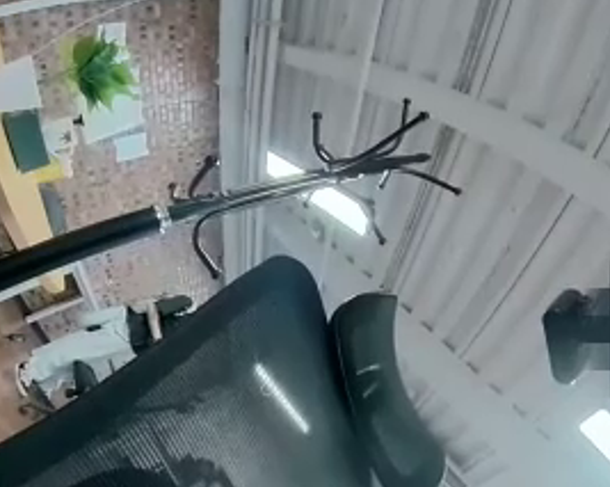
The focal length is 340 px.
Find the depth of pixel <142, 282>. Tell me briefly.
3.38 m or so.
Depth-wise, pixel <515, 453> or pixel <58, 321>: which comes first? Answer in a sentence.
Pixel <515, 453> is closer to the camera.
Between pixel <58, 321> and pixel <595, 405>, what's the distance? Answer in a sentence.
It's about 4.47 m.
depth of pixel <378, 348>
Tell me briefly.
About 0.46 m.
